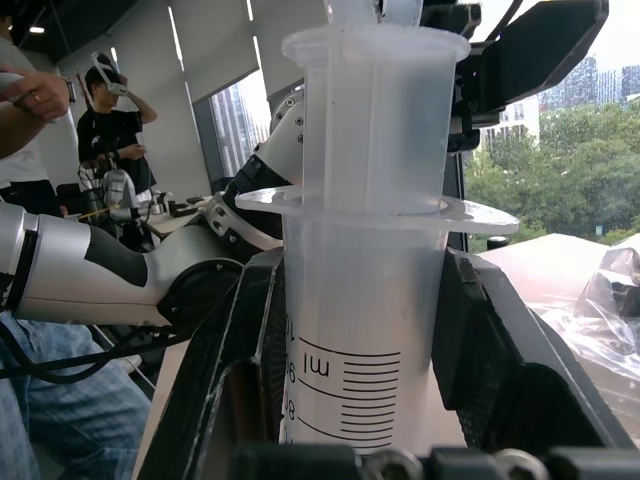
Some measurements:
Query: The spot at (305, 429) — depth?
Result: 8.9 cm
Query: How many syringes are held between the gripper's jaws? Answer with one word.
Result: One
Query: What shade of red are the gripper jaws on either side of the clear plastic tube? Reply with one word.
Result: Black
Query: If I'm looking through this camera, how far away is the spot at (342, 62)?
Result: 6.7 cm
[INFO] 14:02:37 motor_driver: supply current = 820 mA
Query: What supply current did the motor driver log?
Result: The motor driver logged a supply current of 820 mA.
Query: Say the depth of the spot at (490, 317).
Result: 6.7 cm
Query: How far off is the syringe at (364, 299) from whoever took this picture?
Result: 7.7 cm
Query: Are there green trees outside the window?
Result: Yes, there are green trees outside on the right.
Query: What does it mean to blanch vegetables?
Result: Boil briefly, then cool in ice water.
